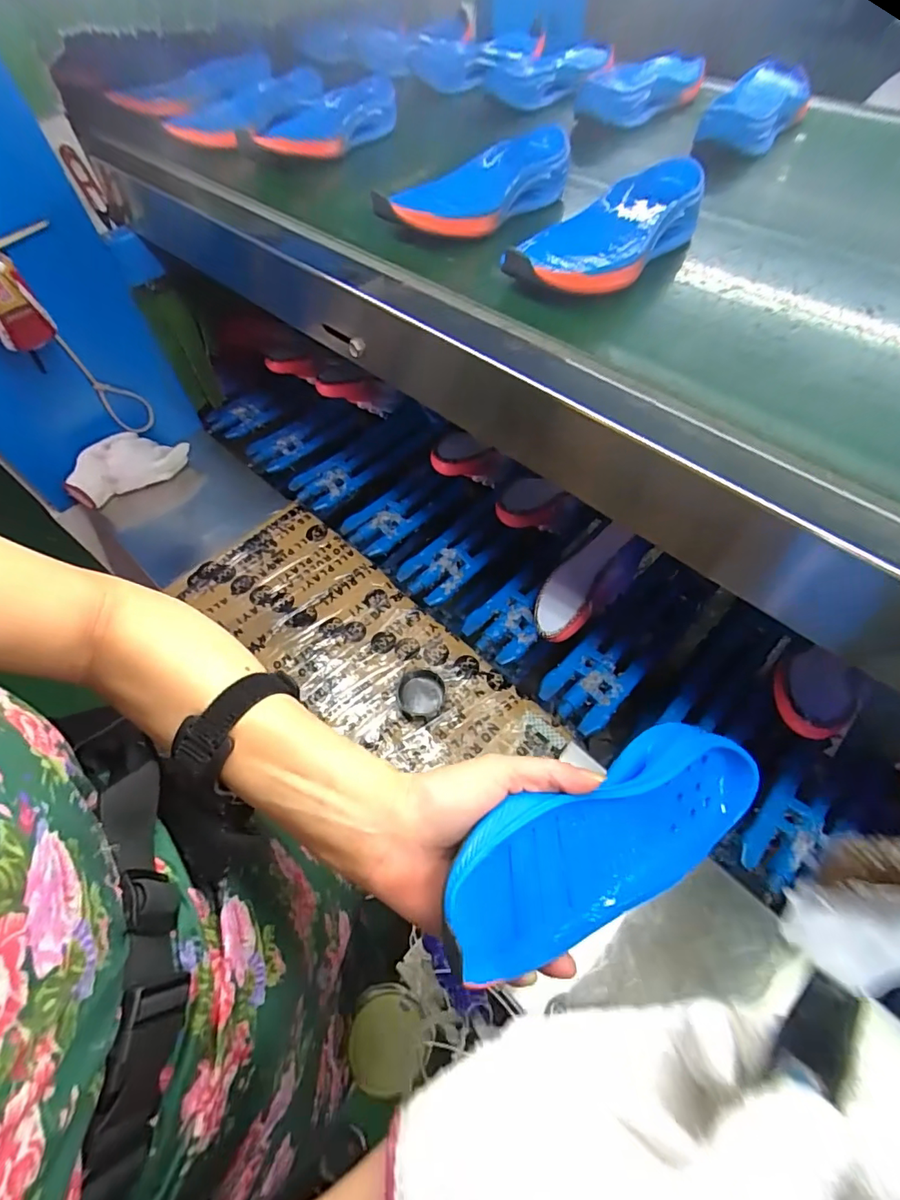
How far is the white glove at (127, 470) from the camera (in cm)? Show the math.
Edges: (67, 492), (188, 443)
Real size ≈ 21.4 cm
Apparent size = √((188 - 67)² + (492 - 443)²) = 131 px
Focal length ≈ 510 px
Depth = focal length · real size / apparent size = 510 · 21.4 / 131 = 83.3 cm
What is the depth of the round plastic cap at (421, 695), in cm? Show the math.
Edges: (421, 669), (421, 720)
Real size ≈ 6.3 cm
Apparent size = 720 - 669 = 51 px
Depth = focal length · real size / apparent size = 510 · 6.3 / 51 = 63.0 cm
